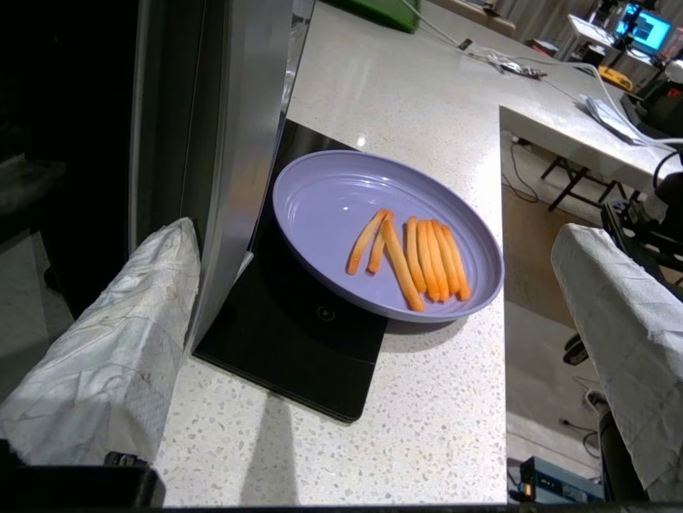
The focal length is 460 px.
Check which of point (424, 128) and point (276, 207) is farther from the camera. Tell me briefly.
Point (424, 128), I'd say.
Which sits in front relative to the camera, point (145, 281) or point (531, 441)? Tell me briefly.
Should be point (145, 281).
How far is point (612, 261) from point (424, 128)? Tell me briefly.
The distance is about 21.0 in.
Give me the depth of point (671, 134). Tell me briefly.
Approximately 36.6 in.
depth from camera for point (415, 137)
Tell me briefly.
It's about 22.7 in away.
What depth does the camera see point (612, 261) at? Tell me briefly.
The camera is 3.8 in from point (612, 261).
